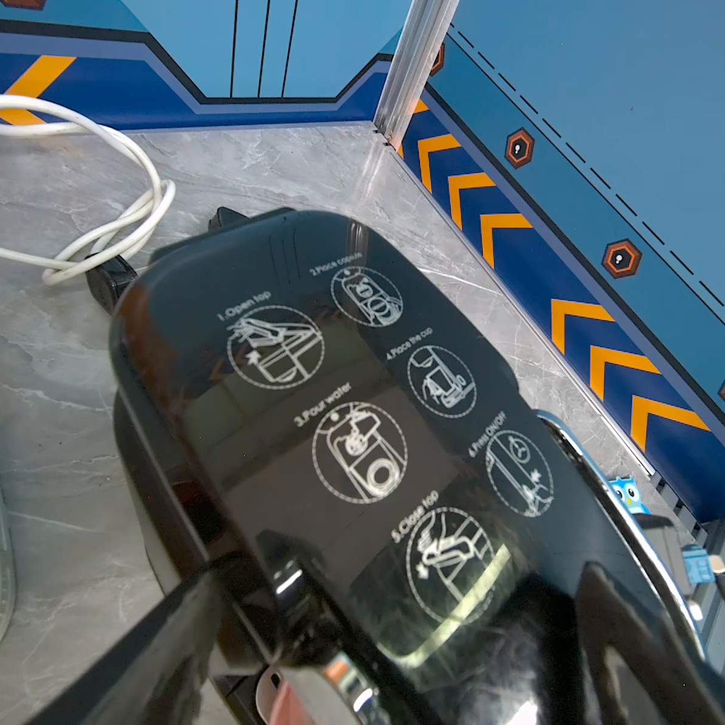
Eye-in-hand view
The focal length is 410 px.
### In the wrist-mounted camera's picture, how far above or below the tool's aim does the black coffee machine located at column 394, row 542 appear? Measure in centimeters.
1.5 cm up

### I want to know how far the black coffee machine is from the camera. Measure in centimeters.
Approximately 8.8 cm

